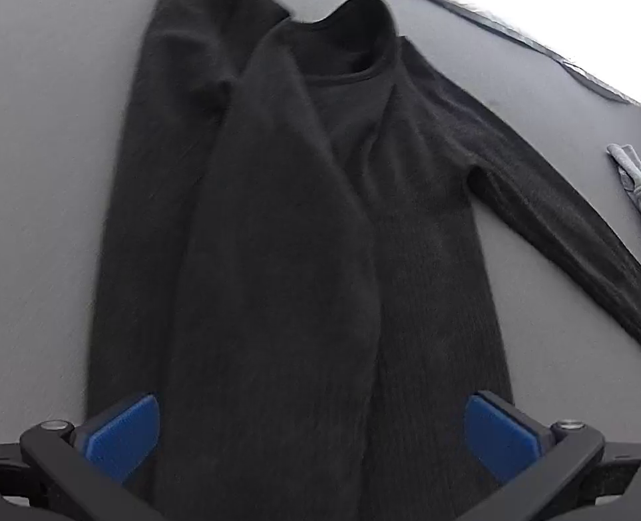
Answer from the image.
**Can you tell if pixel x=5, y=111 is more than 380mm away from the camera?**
No

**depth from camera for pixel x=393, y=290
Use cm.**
Approximately 29.3cm

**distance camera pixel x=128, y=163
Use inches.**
Approximately 10.3in

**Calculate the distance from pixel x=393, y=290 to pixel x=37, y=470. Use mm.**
Approximately 238mm

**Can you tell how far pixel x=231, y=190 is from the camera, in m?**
Approximately 0.275m

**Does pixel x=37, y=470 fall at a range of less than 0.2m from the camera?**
Yes

